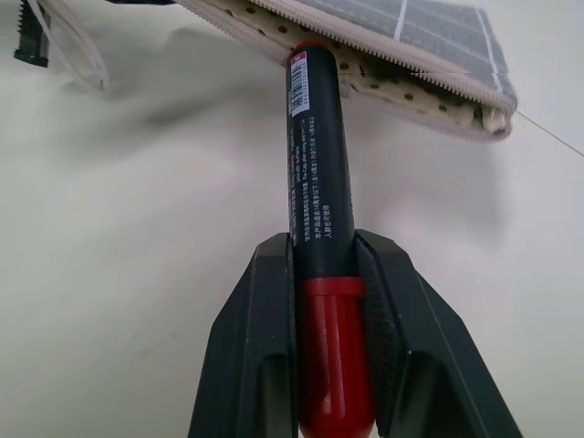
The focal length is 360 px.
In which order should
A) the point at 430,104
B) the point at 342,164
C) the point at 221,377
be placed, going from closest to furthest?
the point at 221,377 → the point at 342,164 → the point at 430,104

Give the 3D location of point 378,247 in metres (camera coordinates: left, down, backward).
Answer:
(-0.020, 0.006, -0.081)

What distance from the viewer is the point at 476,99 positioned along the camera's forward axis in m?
0.128

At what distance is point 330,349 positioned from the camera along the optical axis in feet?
0.236

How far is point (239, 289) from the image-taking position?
0.235ft

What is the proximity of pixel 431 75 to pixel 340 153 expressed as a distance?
5.3cm

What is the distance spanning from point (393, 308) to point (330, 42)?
0.352 ft

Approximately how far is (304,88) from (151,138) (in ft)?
0.323

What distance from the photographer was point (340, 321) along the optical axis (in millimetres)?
74

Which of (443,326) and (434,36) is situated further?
(434,36)

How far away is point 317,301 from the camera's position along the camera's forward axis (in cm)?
7.7

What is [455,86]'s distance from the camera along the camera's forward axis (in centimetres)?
12.6

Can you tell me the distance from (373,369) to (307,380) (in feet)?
0.043

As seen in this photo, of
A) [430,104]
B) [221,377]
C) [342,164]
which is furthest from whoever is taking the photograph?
[430,104]

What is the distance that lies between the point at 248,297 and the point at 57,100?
0.178m

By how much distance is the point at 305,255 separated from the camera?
0.279ft

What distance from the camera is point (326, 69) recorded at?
0.116 m

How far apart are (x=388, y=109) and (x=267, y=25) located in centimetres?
5.6

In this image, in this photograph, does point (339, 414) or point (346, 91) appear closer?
point (339, 414)

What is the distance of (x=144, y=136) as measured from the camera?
7.01 inches

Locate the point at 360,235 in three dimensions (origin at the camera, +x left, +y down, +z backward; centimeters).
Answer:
(-1.8, 0.4, -8.9)

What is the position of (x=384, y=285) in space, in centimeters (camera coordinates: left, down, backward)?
(-1.9, 1.3, -6.9)

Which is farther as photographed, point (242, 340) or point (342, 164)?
point (342, 164)
